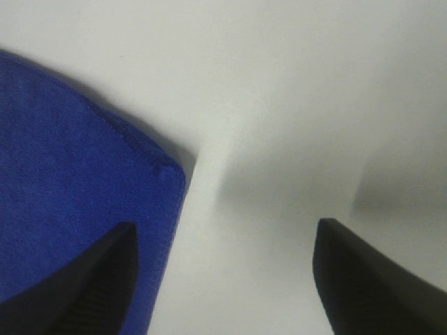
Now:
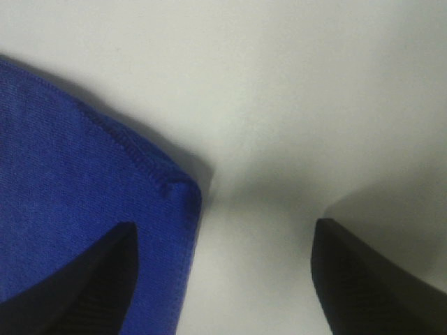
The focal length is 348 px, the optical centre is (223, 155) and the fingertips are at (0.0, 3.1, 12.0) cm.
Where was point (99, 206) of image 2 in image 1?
[94, 188]
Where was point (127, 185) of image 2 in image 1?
[121, 170]
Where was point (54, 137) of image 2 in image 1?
[57, 127]
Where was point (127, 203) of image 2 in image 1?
[120, 186]
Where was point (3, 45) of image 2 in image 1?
[15, 45]
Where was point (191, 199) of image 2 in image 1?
[177, 181]
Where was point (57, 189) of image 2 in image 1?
[56, 173]
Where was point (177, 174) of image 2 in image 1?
[167, 159]
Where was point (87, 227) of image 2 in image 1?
[81, 207]
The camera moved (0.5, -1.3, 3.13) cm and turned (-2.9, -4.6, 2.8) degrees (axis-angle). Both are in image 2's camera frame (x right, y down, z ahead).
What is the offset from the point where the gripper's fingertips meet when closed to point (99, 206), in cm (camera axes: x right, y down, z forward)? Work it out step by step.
Same point in image 1: (94, 188)
Lens distortion: small
With the camera's turn undone = (94, 188) rotated by (2.9, 4.6, -2.8) degrees = (127, 175)
Parallax in y = 175 - 206 = -31 px
Pixels from centre = 175 - 155 = 20 px
Depth = (focal length * move down - pixels from centre * move ahead) / parallax = (348 * (-1.3) - 20 * 3.13) / (-31) = (-452.4 - 62.6) / (-31) = -515 / (-31) = 16.6 cm
Right of the camera = (x - centre x) * depth / focal length = (99 - 223) * 16.6 / 348 = -5.9 cm
Down from the camera = (y - centre y) * depth / focal length = (206 - 155) * 16.6 / 348 = 2.4 cm
Offset = (right, down, depth) - fingertips = (-5.9, 2.4, 16.6) - (0.0, 3.1, 12.0) = (-5.9, -0.7, 4.6) cm
Between the fingers? no
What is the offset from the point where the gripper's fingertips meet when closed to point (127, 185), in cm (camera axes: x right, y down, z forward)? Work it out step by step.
Same point in image 1: (121, 170)
Lens distortion: small
With the camera's turn undone = (121, 170) rotated by (2.9, 4.6, -2.8) degrees = (151, 156)
Parallax in y = 156 - 185 = -29 px
Pixels from centre = 156 - 155 = 1 px
Depth = (focal length * move down - pixels from centre * move ahead) / parallax = (348 * (-1.3) - 1 * 3.13) / (-29) = (-452.4 - 3.13) / (-29) = -455.53 / (-29) = 15.7 cm
Right of the camera = (x - centre x) * depth / focal length = (127 - 223) * 15.7 / 348 = -4.3 cm
Down from the camera = (y - centre y) * depth / focal length = (185 - 155) * 15.7 / 348 = 1.4 cm
Offset = (right, down, depth) - fingertips = (-4.3, 1.4, 15.7) - (0.0, 3.1, 12.0) = (-4.3, -1.7, 3.7) cm
Between the fingers? no
